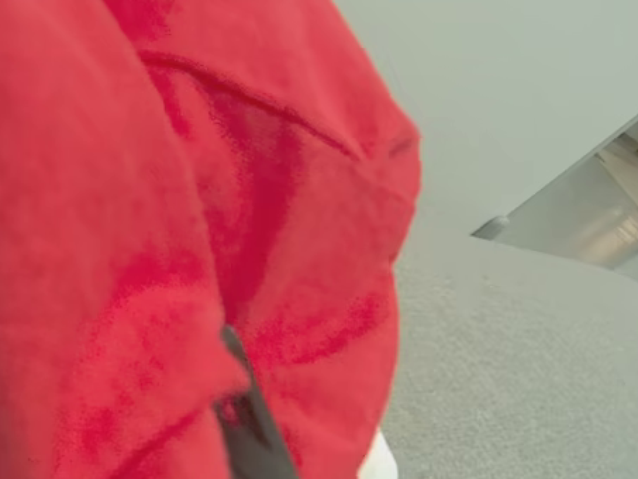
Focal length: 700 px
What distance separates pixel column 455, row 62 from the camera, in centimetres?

Pixel column 455, row 62 sits about 76.6 cm away.

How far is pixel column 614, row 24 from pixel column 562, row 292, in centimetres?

About 40.2 cm.

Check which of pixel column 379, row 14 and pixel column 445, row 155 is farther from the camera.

Pixel column 445, row 155 is farther.

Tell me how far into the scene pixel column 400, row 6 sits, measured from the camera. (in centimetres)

About 66.4 cm from the camera.

